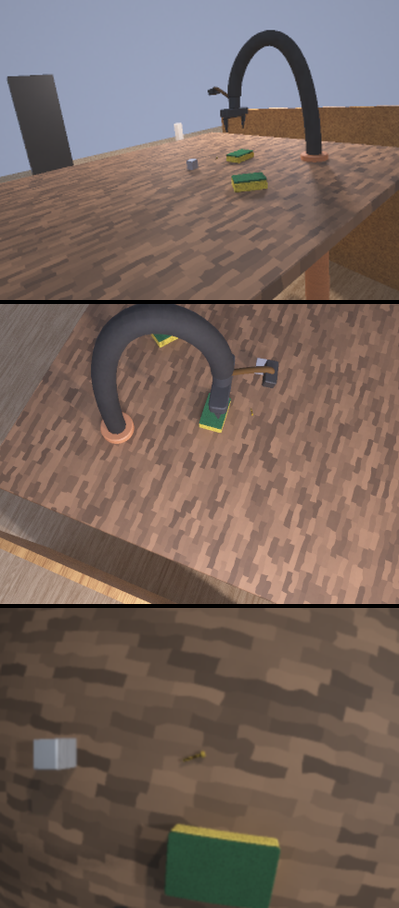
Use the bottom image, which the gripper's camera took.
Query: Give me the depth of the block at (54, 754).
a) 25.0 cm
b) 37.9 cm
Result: a) 25.0 cm
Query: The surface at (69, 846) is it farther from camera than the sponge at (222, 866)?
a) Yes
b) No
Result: a) Yes
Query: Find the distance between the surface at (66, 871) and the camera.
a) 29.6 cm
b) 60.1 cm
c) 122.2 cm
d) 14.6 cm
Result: a) 29.6 cm
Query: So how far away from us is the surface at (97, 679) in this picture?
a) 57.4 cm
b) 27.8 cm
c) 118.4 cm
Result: b) 27.8 cm
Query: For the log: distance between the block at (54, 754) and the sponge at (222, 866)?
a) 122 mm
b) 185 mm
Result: b) 185 mm
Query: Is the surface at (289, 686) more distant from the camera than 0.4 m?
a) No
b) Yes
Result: a) No
